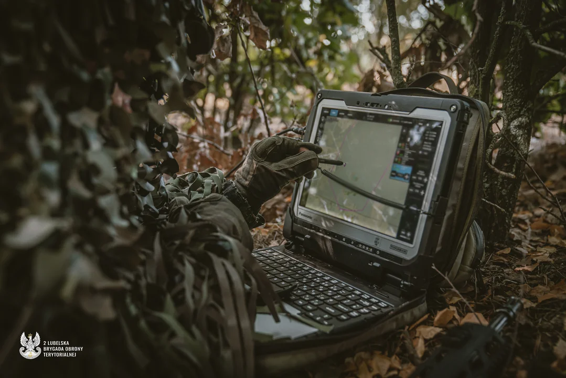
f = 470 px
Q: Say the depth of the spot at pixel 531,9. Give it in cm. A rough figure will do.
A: about 71 cm
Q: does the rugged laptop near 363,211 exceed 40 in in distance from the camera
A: no
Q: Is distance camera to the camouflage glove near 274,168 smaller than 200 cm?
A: yes
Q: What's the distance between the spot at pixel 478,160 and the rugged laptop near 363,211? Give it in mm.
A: about 159 mm
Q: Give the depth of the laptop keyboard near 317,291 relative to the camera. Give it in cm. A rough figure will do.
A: about 59 cm
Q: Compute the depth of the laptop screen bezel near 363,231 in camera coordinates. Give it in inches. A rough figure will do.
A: about 25 in
